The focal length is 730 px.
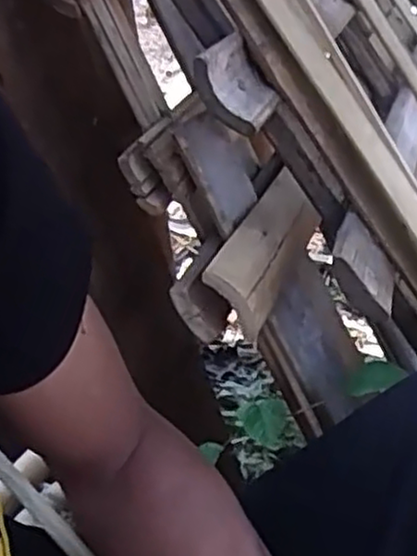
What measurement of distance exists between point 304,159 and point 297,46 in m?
0.080

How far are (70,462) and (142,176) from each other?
0.177 m

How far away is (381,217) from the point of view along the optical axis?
1.478ft

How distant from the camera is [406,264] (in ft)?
1.505

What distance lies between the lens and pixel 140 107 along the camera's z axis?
47.0 centimetres

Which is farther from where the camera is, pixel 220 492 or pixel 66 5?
pixel 66 5

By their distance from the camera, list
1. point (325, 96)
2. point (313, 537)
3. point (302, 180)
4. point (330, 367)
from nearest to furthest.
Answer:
1. point (313, 537)
2. point (325, 96)
3. point (302, 180)
4. point (330, 367)

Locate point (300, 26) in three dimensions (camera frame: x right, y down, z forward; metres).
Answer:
(0.054, -0.148, 0.420)

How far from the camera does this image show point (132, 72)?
1.534ft

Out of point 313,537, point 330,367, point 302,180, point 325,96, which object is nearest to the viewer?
point 313,537

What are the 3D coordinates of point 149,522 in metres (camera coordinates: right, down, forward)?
(-0.030, 0.125, 0.378)

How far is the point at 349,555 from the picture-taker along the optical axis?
1.183 feet

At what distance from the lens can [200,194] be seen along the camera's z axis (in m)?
0.453

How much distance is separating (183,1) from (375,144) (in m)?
0.146

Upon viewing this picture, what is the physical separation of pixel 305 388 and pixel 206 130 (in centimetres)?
18.2

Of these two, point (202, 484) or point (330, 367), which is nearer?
point (202, 484)

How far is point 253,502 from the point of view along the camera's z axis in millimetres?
408

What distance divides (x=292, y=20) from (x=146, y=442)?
0.834ft

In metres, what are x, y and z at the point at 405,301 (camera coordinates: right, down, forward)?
(0.139, 0.017, 0.504)

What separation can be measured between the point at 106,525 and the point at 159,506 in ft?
0.117

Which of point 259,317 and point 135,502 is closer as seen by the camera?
point 135,502

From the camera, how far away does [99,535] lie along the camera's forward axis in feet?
1.311

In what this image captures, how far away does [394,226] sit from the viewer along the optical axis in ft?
1.479
